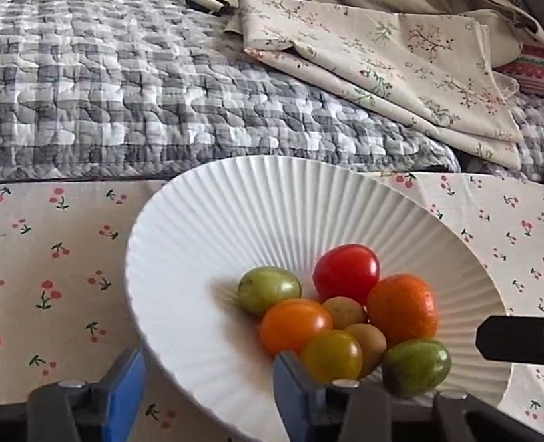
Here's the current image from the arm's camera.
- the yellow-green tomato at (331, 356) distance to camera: 0.21 m
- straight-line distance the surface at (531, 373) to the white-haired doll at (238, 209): Not visible
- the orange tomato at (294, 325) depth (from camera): 0.23 m
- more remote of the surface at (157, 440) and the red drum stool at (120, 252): Red drum stool not found
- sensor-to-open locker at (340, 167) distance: Not in frame
